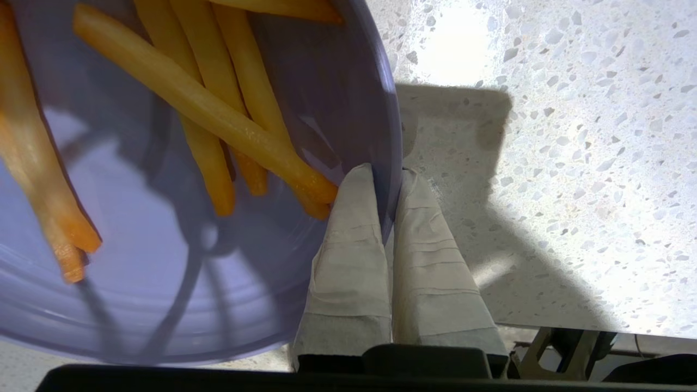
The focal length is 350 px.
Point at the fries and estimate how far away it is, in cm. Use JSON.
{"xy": [218, 120], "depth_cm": 12.1}
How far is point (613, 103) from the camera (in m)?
0.121
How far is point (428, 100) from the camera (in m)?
0.125
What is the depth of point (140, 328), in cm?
17.1
